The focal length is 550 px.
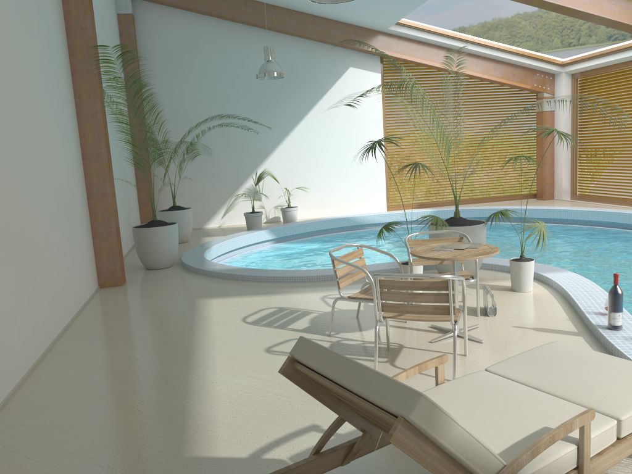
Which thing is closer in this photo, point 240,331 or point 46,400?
point 46,400

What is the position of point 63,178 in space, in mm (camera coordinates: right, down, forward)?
(-2714, -628, 5891)

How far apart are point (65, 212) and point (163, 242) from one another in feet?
7.26

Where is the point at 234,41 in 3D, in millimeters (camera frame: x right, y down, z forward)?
(-1788, -4304, 12061)

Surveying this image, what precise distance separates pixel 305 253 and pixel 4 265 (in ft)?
21.0

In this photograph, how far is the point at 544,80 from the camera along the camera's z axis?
1327 cm

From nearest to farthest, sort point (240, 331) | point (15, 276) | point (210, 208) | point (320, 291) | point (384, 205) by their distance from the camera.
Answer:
point (15, 276) → point (240, 331) → point (320, 291) → point (210, 208) → point (384, 205)

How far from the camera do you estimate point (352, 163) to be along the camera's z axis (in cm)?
1296

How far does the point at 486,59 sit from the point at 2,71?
11124 millimetres

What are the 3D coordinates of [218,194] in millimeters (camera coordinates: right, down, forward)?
(-2212, -962, 12457)

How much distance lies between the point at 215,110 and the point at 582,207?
8.11 m

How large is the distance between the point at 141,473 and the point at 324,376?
1429mm

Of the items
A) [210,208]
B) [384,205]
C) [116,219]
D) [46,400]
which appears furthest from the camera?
[384,205]

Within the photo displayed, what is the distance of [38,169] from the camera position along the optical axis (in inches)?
198

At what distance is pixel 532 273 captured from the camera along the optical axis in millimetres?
5646

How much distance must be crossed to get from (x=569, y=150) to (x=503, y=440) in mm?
12798

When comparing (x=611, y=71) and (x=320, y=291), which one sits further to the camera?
(x=611, y=71)

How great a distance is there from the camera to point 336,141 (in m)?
12.8

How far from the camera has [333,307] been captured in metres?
4.64

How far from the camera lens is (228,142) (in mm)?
12335

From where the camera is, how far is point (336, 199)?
12999 millimetres

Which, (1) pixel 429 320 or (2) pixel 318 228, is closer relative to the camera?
(1) pixel 429 320

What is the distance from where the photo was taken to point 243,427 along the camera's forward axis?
10.6 feet
